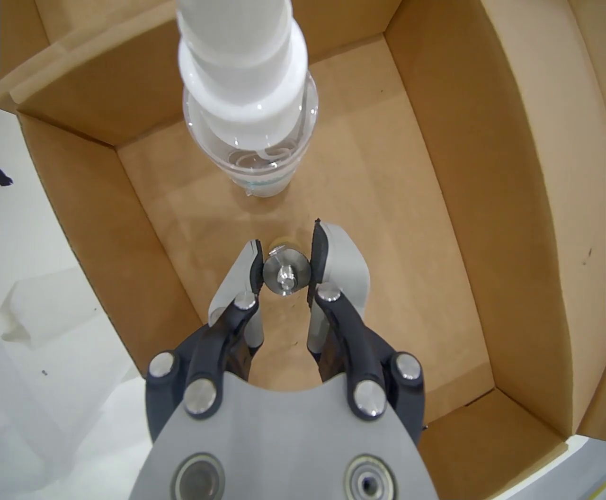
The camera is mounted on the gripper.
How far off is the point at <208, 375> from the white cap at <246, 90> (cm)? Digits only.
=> 7
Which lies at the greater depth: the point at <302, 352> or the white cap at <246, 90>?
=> point at <302, 352>
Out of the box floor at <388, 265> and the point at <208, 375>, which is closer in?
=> point at <208, 375>
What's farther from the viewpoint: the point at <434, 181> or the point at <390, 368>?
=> point at <434, 181>
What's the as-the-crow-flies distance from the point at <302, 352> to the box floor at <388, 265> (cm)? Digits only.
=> 9
